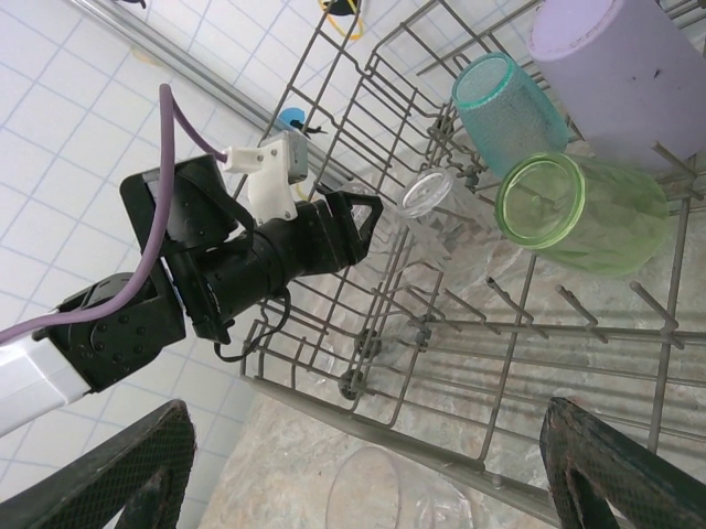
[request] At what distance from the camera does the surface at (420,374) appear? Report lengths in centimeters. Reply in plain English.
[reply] The estimated depth of the surface at (420,374) from the camera is 45.8 cm.
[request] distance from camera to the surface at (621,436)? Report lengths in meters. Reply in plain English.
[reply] The depth of the surface at (621,436) is 0.072 m.
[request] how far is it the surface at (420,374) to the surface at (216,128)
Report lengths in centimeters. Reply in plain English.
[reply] Taking depth into account, the surface at (420,374) and the surface at (216,128) are 60.6 cm apart.
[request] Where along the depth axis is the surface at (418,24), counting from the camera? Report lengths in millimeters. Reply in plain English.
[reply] The camera is separated from the surface at (418,24) by 538 mm.
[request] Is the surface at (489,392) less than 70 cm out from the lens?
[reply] yes
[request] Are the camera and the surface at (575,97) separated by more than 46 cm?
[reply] no
